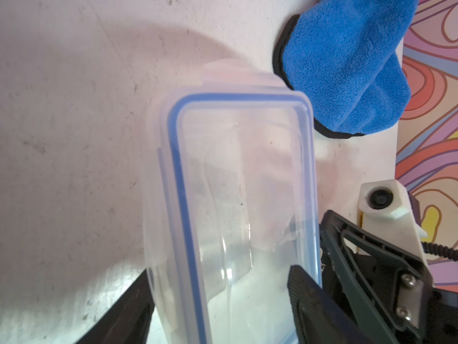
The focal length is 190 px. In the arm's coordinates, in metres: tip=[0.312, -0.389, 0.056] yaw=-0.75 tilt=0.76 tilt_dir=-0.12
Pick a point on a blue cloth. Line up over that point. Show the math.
Blue cloth: pixel (339, 60)
Where the gripper would land: (184, 248)
Error right in the image: about 0.155 m
Error up in the image: about 0.146 m
Image right, in the arm's axes = (cos(yaw), sin(yaw)) = (cos(-0.75), sin(-0.75)) = (0.732, -0.682)
Image up, in the arm's axes = (-sin(yaw), cos(yaw)) = (0.682, 0.732)
Move = error right * image right + error up * image up = 0.155 * (0.732, -0.682) + 0.146 * (0.682, 0.732) = (0.213, 0.001) m
New position = tip + move = (0.312, -0.389) + (0.213, 0.001) = (0.525, -0.388) m
Distance to move = sqrt(0.213^2 + 0.001^2) = 0.213 m
Lined up before moving (within 0.02 m)? 0.213 >= 0.02, so no
